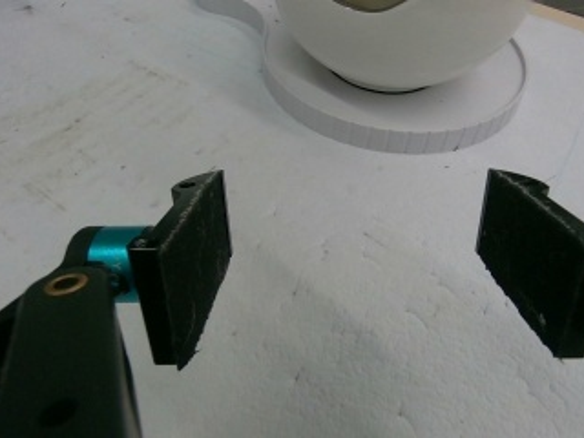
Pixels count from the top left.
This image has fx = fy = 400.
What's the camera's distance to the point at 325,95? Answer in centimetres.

The camera is 21.8 centimetres from the point at 325,95.

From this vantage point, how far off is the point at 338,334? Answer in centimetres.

I'd estimate 15.1 centimetres.

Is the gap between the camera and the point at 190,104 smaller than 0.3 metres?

Yes.

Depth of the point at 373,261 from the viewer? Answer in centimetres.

Depth: 16.9 centimetres.

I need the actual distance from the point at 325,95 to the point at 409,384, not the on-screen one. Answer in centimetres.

About 15.2 centimetres.

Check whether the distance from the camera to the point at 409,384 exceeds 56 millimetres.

Yes.

